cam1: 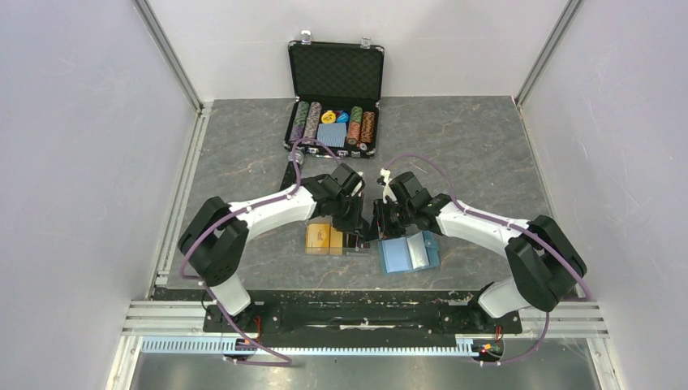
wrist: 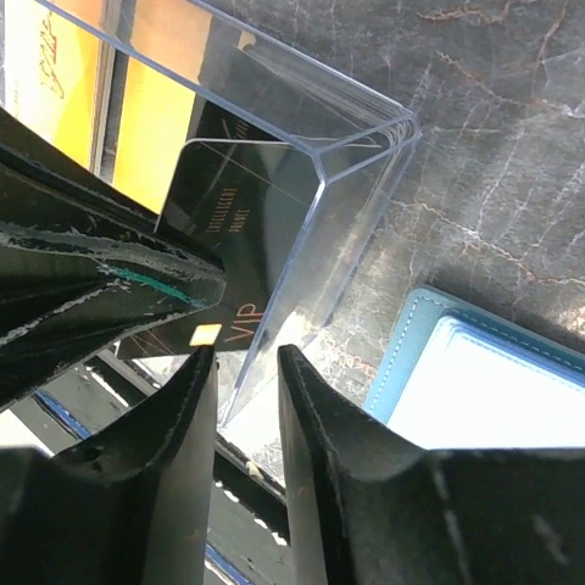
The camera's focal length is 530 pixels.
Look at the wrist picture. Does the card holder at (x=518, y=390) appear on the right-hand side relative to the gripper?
Yes.

